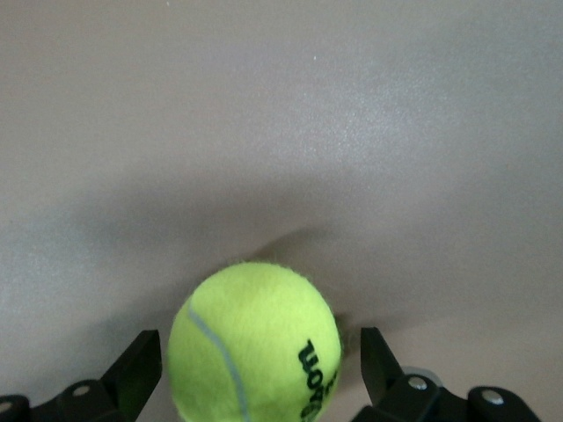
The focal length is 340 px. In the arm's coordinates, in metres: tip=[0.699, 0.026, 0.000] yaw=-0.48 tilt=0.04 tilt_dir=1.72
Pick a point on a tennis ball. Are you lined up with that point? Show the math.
Tennis ball: at (254, 345)
Where the gripper would land: (261, 336)
Error right in the picture ~ 0.003 m
Error up in the picture ~ 0.022 m, ignoring height (the point only appears below the landing spot because of the viewpoint)
Picture right, in the arm's axes = (cos(yaw), sin(yaw)) = (cos(-0.48), sin(-0.48)) = (0.887, -0.462)
Picture up, in the arm's axes = (-sin(yaw), cos(yaw)) = (0.462, 0.887)
Move = error right * picture right + error up * picture up = 0.003 * (0.887, -0.462) + 0.022 * (0.462, 0.887) = (0.013, 0.018) m
Target = tip + move = (0.699, 0.026) + (0.013, 0.018) = (0.712, 0.044) m
Length of the move = sqrt(0.013**2 + 0.018**2) = 0.022 m
Lined up (within 0.02 m)? 0.022 >= 0.02, so no
